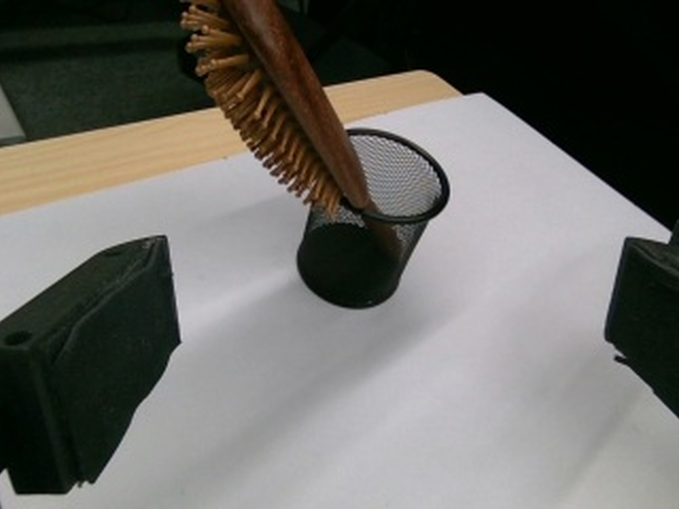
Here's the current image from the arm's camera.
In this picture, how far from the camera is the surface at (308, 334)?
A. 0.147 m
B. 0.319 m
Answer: B. 0.319 m
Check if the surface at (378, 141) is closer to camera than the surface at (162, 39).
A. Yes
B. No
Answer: A. Yes
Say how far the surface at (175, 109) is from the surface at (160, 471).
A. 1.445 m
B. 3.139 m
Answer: A. 1.445 m
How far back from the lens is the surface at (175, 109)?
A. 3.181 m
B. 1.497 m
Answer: B. 1.497 m
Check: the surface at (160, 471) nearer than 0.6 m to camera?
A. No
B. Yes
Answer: B. Yes
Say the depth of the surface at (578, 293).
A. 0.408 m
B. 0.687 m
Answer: A. 0.408 m
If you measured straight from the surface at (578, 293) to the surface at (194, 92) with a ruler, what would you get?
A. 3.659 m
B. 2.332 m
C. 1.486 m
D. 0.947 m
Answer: C. 1.486 m
